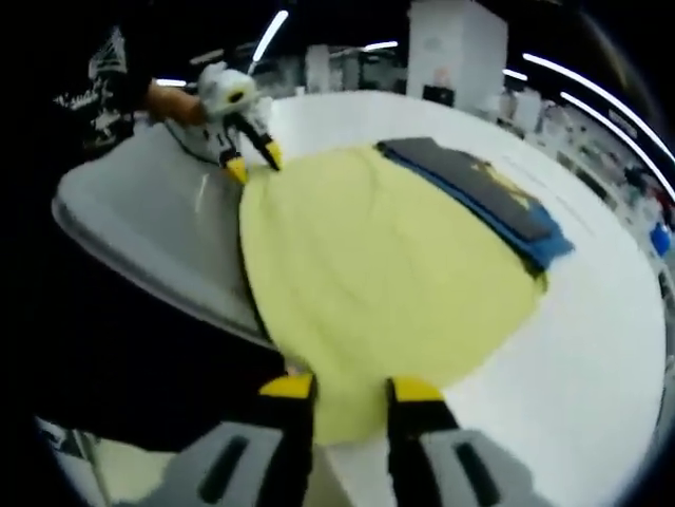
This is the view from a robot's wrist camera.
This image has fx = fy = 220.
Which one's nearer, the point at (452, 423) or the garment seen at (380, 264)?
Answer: the point at (452, 423)
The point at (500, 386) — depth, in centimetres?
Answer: 11.0 centimetres
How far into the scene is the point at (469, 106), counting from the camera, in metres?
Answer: 1.815 metres
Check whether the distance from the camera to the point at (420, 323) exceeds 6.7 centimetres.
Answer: yep
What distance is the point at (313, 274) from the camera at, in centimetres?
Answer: 17.6 centimetres
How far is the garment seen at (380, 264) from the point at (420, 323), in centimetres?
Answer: 5.9 centimetres
